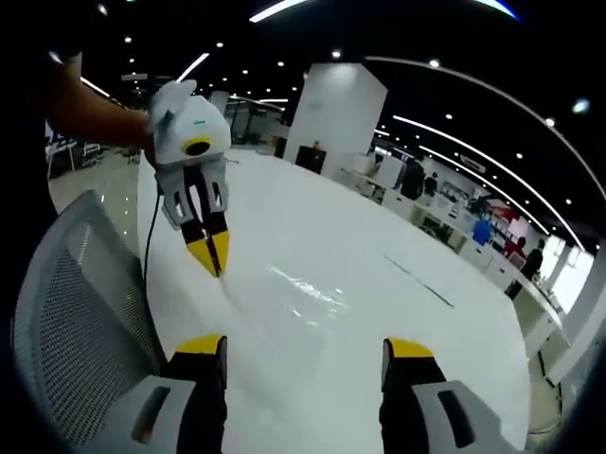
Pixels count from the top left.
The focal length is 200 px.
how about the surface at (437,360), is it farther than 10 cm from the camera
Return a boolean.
True
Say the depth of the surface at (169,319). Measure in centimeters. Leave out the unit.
21.4
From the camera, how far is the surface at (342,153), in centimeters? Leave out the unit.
259.4
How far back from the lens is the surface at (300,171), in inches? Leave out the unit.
53.7
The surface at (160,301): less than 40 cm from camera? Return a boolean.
True
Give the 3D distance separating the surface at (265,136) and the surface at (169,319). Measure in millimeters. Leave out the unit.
5431
